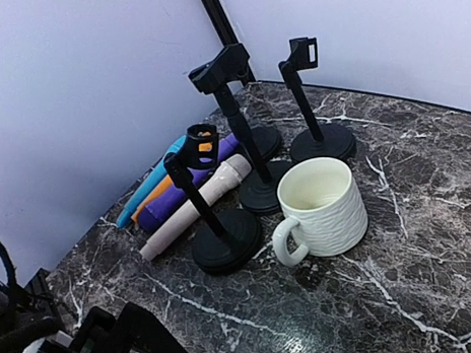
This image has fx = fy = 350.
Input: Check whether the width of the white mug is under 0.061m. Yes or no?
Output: No.
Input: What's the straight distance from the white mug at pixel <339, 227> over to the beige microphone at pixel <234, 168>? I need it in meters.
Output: That's roughly 0.239m.
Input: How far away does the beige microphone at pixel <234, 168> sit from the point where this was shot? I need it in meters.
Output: It's roughly 0.561m from the lens.
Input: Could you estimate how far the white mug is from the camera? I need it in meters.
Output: It's 0.397m away.
